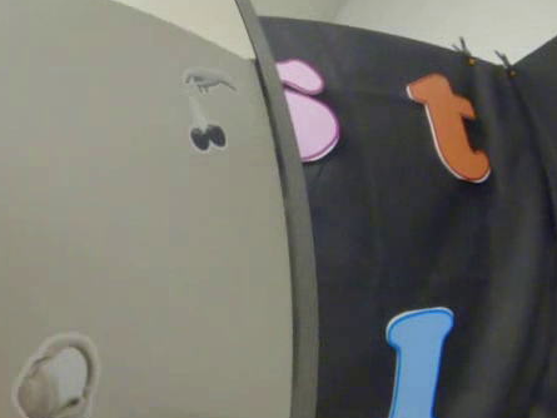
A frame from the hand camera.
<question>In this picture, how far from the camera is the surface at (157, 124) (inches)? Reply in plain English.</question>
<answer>From where the picture was taken, the surface at (157, 124) is about 9.0in away.</answer>
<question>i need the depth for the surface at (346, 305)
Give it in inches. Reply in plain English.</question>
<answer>The surface at (346, 305) sits 25.3in from the camera.</answer>
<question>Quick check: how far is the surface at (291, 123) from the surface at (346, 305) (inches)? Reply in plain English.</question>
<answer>In the real scene, the surface at (291, 123) and the surface at (346, 305) are separated by 15.5in, point to point.</answer>
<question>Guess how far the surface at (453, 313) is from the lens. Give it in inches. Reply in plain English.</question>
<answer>The distance from the camera to the surface at (453, 313) is 27.3in.</answer>
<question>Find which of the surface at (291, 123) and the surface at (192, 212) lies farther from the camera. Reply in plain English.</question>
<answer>Of the surface at (291, 123) and the surface at (192, 212), the more distant from the viewpoint is the surface at (291, 123).</answer>
